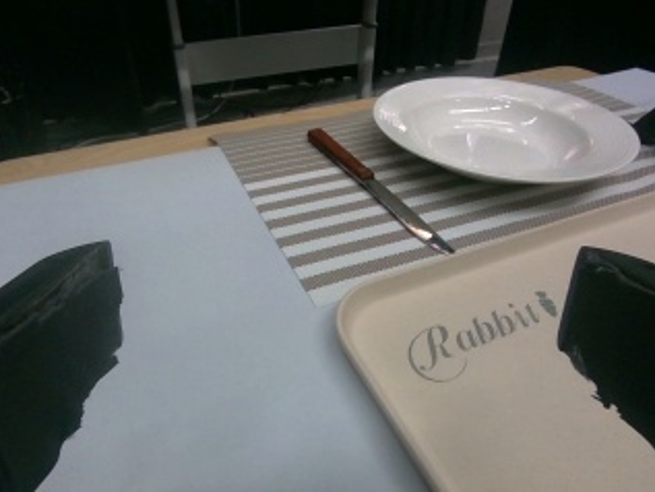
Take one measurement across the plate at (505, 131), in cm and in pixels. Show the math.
True size: about 20.5 cm
Edges: (378, 122), (637, 139)
Size in pixels = sqrt((637 - 378)^2 + (139 - 122)^2) = 260 px
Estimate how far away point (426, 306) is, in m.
0.257
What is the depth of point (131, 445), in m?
0.198
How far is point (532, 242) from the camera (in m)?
0.294
